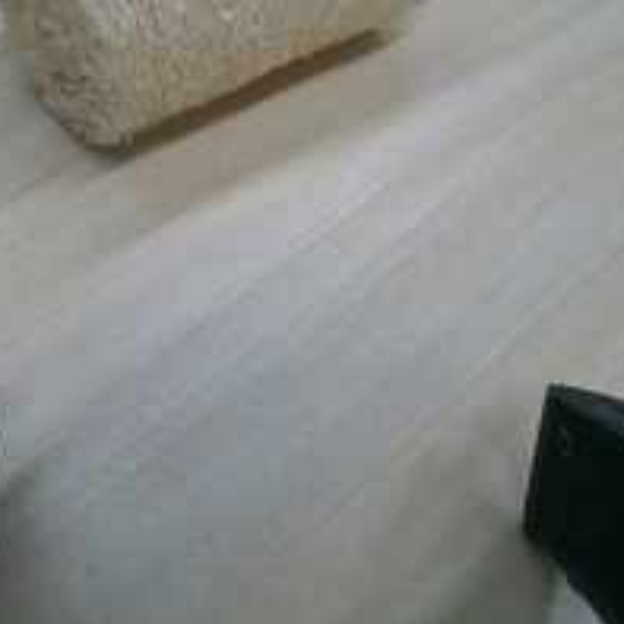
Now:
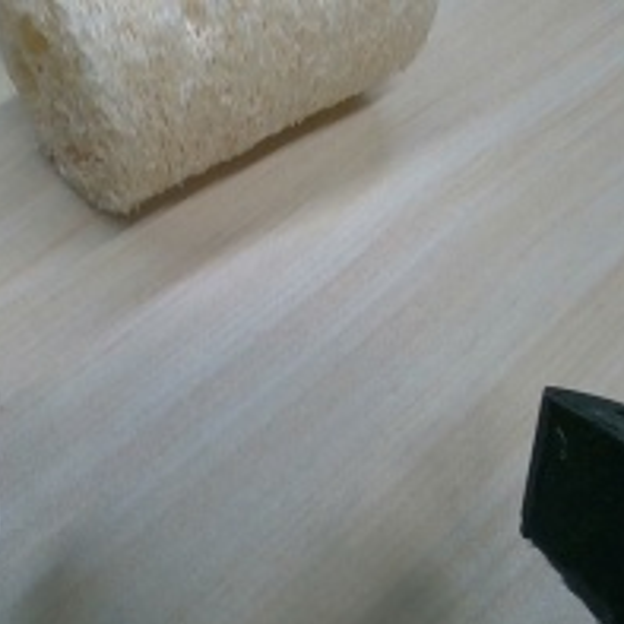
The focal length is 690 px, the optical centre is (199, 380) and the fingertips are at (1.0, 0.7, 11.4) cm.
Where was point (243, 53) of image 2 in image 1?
out of view
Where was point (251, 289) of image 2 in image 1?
[252, 230]
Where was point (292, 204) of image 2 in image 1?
[300, 144]
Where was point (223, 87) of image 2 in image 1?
[224, 2]
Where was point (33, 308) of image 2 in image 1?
[12, 245]
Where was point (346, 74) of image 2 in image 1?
[360, 1]
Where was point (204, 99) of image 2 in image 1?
[202, 12]
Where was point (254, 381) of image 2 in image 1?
[253, 327]
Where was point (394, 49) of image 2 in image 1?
out of view
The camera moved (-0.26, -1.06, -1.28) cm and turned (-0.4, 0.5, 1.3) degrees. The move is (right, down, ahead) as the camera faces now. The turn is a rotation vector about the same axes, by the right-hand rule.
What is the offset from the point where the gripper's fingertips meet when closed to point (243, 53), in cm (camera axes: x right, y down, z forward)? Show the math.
In image 1: out of view, so can't triangulate
Depth ≈ 12.5 cm
Right of the camera = (x - centre x) * depth / focal length = (243 - 199) * 12.5 / 690 = 0.8 cm
Down from the camera = (y - centre y) * depth / focal length = (53 - 380) * 12.5 / 690 = -5.9 cm
From the fingertips = (right, down, depth) - fingertips = (0.8, -5.9, 12.5) - (1.0, 0.7, 11.4) = (-0.2, -6.6, 1.1) cm
Is that point where the fingertips would close? no
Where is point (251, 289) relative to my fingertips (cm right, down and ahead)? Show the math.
In image 1: (252, 230)
Lens distortion: small
With the camera's turn undone = (252, 230) rotated by (0.4, -0.5, -1.3) degrees = (243, 224)
Disparity in y = 224 - 289 = -65 px
Pixels from centre = 224 - 380 = -156 px
Depth = (focal length * move down - pixels from centre * move ahead) / disparity = (690 * (-1.06) - (-156) * (-1.28)) / (-65) = (-731.4 - 199.68) / (-65) = -931.08 / (-65) = 14.3 cm
Right of the camera = (x - centre x) * depth / focal length = (251 - 199) * 14.3 / 690 = 1.1 cm
Down from the camera = (y - centre y) * depth / focal length = (289 - 380) * 14.3 / 690 = -1.9 cm
From the fingertips = (right, down, depth) - fingertips = (1.1, -1.9, 14.3) - (1.0, 0.7, 11.4) = (0.1, -2.6, 2.9) cm
Is that point where the fingertips would close? no
